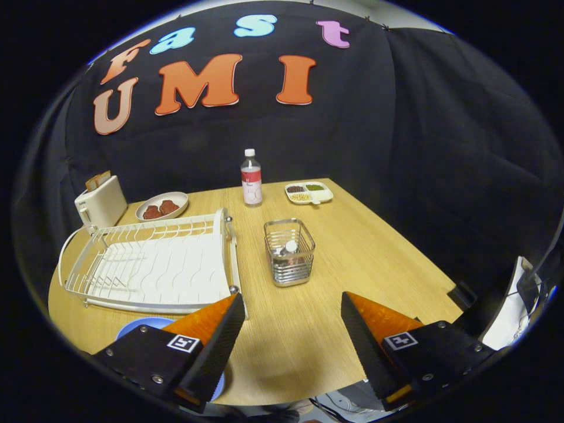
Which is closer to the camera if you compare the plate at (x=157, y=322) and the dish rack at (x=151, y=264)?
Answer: the plate
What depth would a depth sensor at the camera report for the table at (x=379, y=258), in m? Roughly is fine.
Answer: approx. 0.36 m
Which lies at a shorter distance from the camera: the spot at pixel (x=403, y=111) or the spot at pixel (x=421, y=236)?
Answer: the spot at pixel (x=403, y=111)
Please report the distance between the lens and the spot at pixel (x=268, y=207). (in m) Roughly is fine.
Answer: approx. 0.57 m
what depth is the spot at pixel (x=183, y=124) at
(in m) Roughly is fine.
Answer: approx. 0.60 m
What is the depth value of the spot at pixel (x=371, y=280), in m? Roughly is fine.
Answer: approx. 0.30 m
